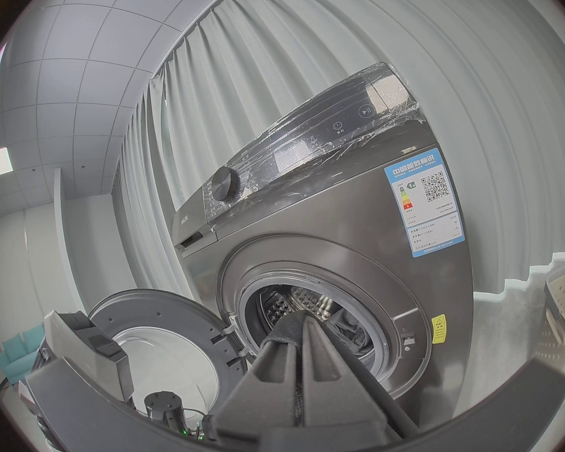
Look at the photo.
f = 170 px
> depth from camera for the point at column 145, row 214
I'd estimate 156.7 cm.
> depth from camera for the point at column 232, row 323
I'd estimate 40.6 cm.
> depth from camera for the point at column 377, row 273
I'd estimate 19.8 cm.
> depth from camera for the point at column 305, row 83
I'd estimate 72.4 cm.
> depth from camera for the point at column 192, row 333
I'd estimate 34.0 cm.
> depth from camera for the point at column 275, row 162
I'd estimate 23.0 cm.
